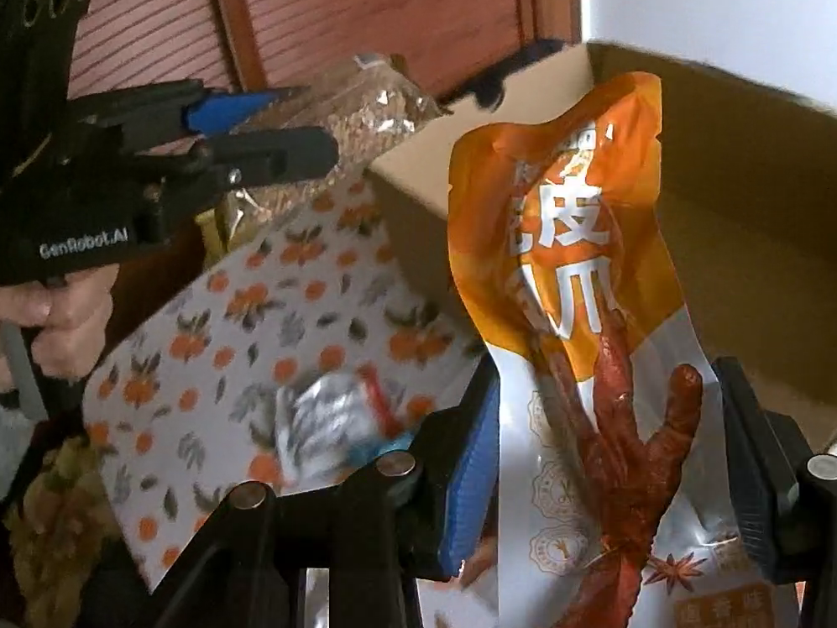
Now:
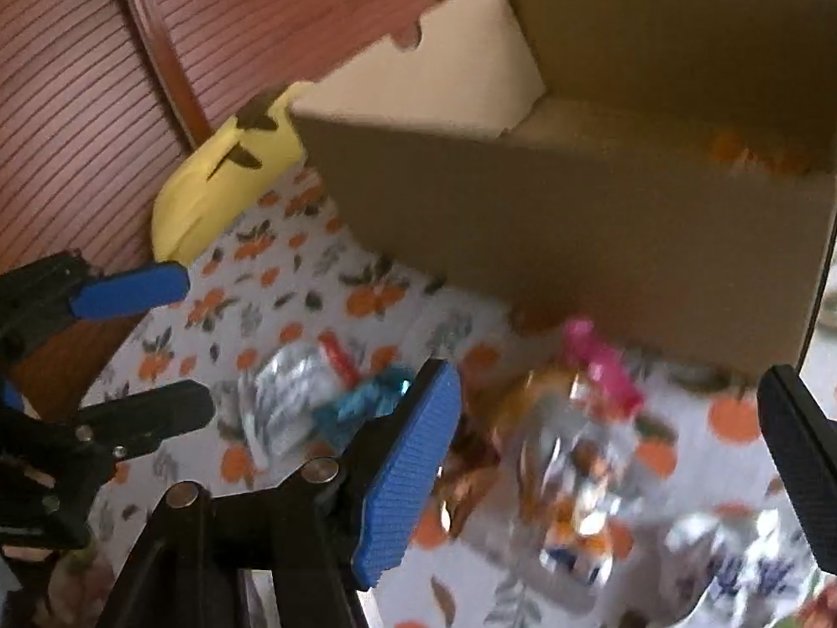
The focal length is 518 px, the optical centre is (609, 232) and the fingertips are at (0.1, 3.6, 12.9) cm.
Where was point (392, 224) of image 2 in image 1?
[442, 276]
